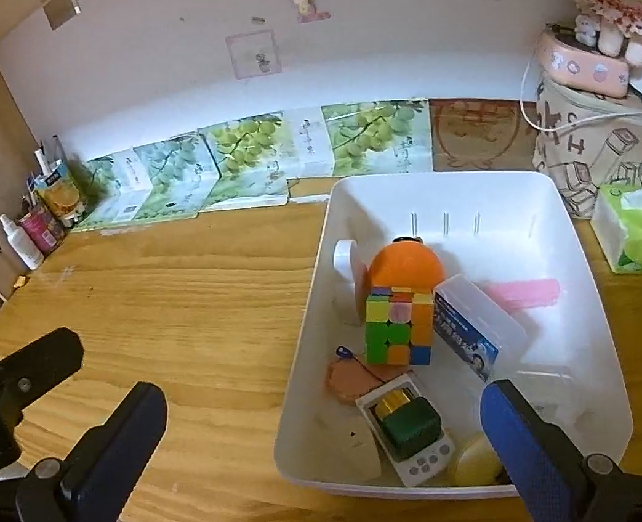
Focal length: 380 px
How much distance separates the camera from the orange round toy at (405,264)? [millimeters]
363 millimeters or so.
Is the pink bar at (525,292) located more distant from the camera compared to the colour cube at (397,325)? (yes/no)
yes
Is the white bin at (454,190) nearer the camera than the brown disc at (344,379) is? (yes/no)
no
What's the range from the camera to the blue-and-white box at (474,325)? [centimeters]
About 28.4 centimeters from the camera.
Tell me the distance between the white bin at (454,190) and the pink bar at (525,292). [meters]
Somewhere around 0.134 meters.
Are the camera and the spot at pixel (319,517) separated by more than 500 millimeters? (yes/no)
no
